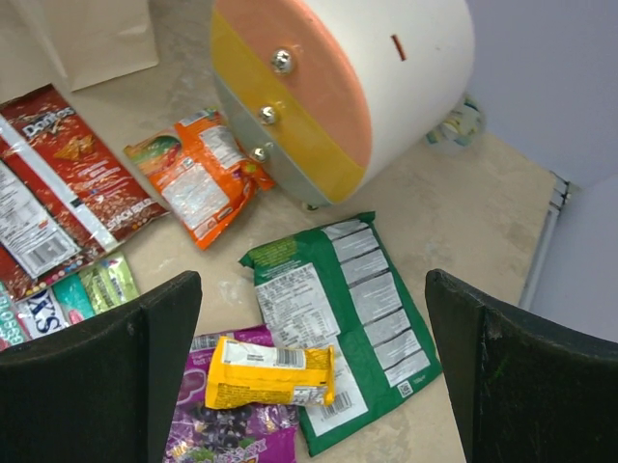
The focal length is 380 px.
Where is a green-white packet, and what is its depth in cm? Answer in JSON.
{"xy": [348, 318], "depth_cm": 45.6}
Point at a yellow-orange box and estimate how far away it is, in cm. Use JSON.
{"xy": [270, 371], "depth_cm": 36.4}
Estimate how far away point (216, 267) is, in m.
0.460
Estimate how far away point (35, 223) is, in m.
0.404
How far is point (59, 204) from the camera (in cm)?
41.7
